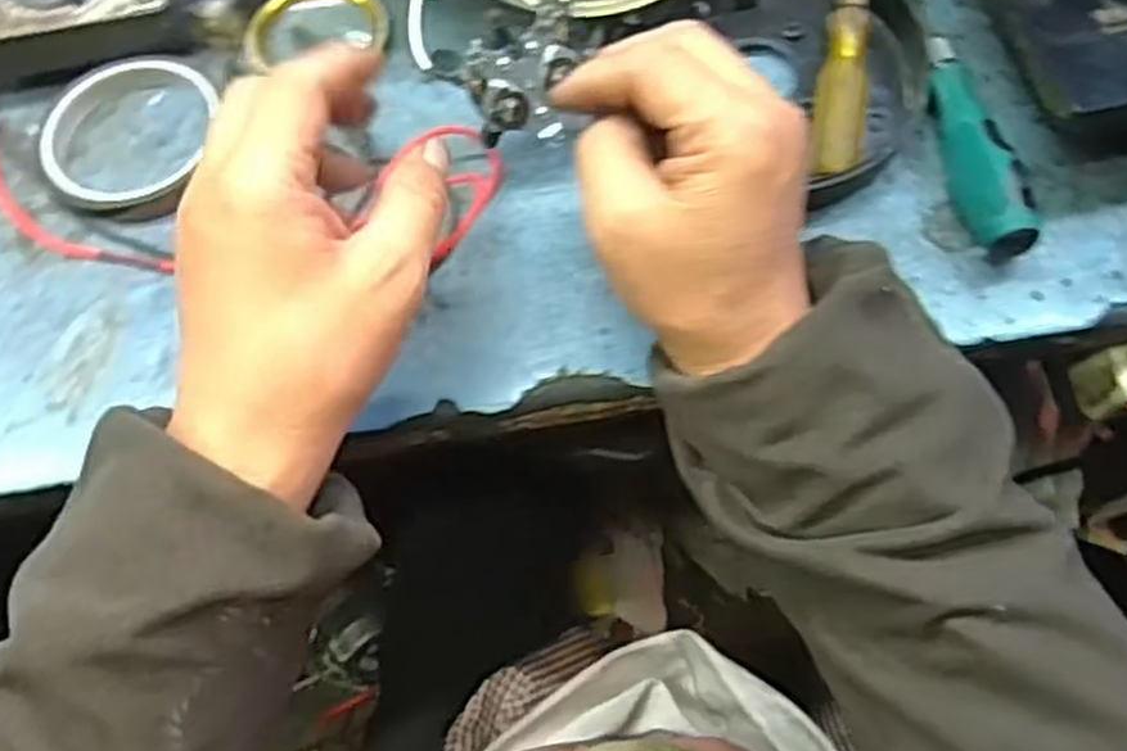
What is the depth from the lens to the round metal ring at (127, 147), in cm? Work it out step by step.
Edges: (38, 138), (204, 137)
True size parallel to the image plane ≈ 8.1 cm
Size in pixels = sqrt((204 - 38)^2 + (138 - 137)^2) = 166 px
Focal length ≈ 970 px
Distance = focal length * true size / size in pixels = 970 * 8.1 / 166 = 47.3 cm
